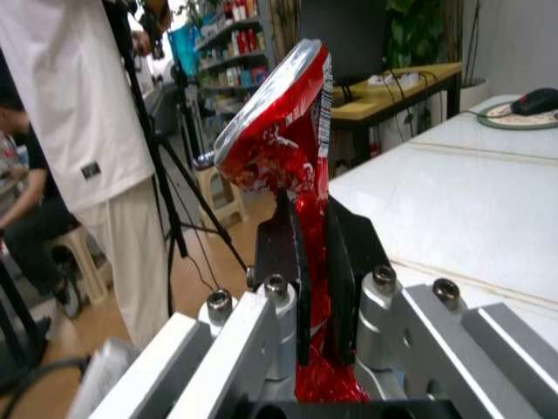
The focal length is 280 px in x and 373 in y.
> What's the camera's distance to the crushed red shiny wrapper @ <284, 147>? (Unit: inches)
4.5 inches
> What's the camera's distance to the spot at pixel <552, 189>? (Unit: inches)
18.0 inches
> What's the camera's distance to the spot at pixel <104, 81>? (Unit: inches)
33.5 inches
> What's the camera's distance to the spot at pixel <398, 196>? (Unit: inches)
22.4 inches
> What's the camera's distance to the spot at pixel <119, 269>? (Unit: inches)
38.9 inches
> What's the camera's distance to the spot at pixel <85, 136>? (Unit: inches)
33.9 inches
